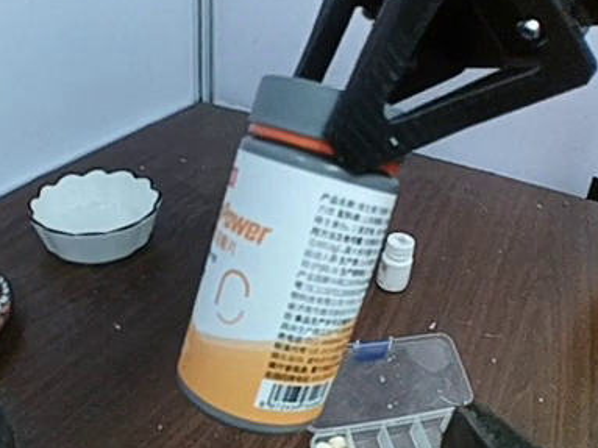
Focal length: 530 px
Q: Is the white scalloped bowl at (94, 213) or is the large white-and-orange bottle at (284, 278) the farther one from the camera?
[A] the large white-and-orange bottle
[B] the white scalloped bowl
A: B
Q: Would the large white-and-orange bottle at (284, 278) make it through a 3 cm-wide passage?
[A] Yes
[B] No
A: B
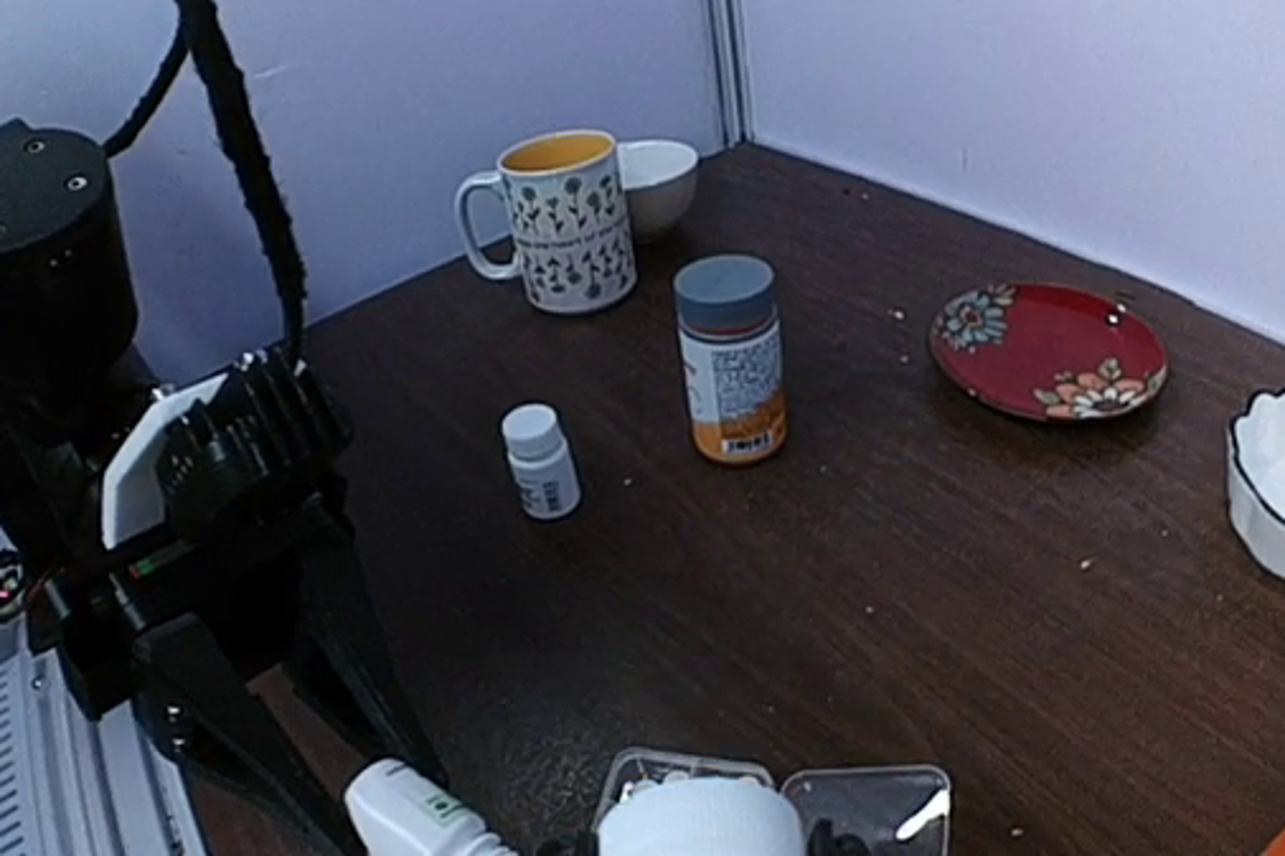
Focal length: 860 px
Q: Would the small white bottle at (539, 458) make it through a 7.4 cm-wide passage?
[A] Yes
[B] No
A: A
